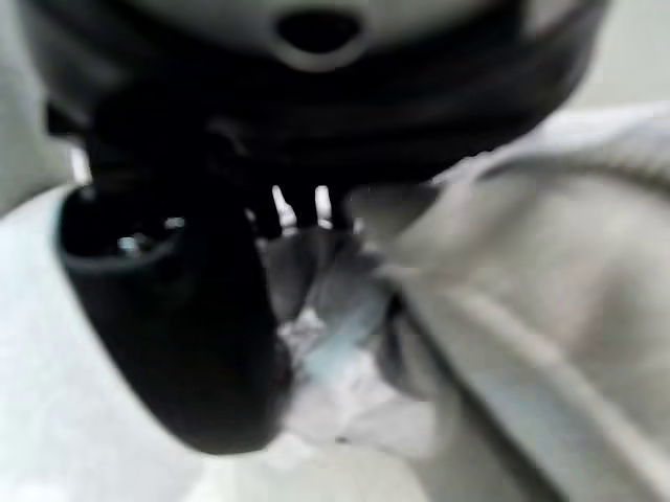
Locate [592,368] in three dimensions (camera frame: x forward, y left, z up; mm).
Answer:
(79, -64, -27)

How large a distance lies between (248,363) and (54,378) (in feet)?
0.468

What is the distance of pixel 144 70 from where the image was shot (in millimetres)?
50

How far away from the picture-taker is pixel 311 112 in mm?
71

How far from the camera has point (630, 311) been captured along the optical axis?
8.4 cm

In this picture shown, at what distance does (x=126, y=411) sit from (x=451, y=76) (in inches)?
7.07

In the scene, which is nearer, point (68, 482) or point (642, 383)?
point (642, 383)

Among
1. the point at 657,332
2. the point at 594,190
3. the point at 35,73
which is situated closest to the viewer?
the point at 35,73

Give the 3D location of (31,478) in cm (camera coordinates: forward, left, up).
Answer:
(14.0, 13.8, -9.9)

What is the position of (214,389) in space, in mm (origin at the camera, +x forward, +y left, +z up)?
(73, 28, -30)

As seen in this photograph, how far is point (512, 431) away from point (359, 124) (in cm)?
11.0

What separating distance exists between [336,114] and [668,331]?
0.088 metres

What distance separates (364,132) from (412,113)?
1.3 centimetres

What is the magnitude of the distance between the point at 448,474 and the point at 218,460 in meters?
0.097

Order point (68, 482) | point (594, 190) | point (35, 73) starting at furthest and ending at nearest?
point (68, 482), point (594, 190), point (35, 73)

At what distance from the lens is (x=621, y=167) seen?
0.294ft

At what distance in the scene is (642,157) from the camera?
0.084m

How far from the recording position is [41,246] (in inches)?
6.46

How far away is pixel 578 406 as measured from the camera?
0.077m

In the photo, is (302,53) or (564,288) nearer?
(302,53)

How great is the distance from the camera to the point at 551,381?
0.088 meters

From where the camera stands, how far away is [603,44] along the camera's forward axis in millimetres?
314

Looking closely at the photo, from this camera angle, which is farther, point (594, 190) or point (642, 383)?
point (594, 190)
